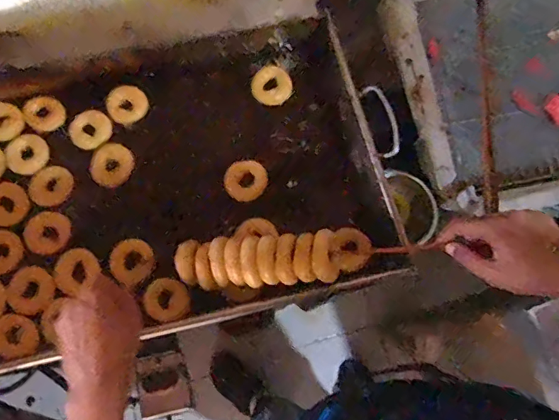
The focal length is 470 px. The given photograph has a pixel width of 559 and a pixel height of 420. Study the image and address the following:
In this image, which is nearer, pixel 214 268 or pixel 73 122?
pixel 214 268

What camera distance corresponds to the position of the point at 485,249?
57.6 centimetres

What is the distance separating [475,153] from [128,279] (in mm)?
632

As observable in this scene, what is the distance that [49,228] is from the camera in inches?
30.46

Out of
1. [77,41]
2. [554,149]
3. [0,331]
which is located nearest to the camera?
[0,331]

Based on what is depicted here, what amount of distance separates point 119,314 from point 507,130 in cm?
79.4

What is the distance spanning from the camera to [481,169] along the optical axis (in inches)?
33.25

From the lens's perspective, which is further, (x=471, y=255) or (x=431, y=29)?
(x=431, y=29)

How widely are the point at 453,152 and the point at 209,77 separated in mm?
454

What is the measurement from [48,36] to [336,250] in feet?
2.00

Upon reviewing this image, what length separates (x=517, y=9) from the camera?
1.00 m

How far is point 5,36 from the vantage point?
0.77 m

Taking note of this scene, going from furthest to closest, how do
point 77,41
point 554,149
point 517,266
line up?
point 554,149, point 77,41, point 517,266

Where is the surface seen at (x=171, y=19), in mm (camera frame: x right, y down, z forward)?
(-195, -344, 827)

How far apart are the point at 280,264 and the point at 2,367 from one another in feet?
1.41

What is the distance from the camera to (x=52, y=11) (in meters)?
0.76

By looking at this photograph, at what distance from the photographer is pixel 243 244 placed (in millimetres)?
701

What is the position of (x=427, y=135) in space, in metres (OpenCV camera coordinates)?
(0.247, -0.128, 0.829)

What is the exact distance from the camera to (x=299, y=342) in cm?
158.3

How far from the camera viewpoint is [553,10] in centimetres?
96.5

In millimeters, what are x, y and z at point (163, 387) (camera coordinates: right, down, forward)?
(-222, 335, 881)

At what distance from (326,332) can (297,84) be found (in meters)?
0.97

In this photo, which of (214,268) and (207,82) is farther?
(207,82)
